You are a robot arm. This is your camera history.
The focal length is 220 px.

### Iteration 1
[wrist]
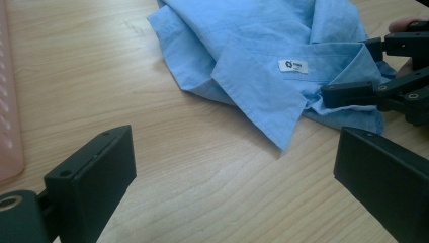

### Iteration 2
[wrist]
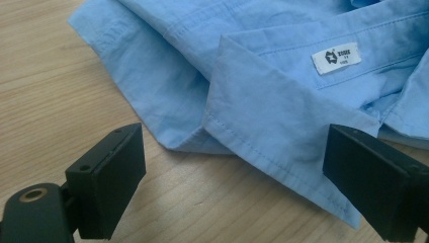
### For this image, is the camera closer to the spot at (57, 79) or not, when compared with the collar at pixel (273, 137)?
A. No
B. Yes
A

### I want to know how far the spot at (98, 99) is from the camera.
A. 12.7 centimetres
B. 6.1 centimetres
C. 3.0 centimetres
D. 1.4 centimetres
A

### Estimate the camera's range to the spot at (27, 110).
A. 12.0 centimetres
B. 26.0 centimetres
A

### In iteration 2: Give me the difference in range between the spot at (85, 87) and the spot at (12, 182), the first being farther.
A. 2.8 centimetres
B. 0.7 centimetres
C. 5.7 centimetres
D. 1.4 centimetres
A

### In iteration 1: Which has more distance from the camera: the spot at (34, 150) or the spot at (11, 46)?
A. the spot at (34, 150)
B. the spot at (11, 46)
B

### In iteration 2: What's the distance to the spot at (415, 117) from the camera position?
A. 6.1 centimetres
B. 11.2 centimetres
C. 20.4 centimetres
B

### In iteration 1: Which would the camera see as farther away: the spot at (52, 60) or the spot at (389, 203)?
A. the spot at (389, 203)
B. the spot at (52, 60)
B

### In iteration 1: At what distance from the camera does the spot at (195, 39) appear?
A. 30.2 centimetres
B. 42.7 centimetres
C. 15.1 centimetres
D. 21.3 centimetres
D

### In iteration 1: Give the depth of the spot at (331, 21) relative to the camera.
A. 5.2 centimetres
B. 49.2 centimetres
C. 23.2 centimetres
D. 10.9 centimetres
C

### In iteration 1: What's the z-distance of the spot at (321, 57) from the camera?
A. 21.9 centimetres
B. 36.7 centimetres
A

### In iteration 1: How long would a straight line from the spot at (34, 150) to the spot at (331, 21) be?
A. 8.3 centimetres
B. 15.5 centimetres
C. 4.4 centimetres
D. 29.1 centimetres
D

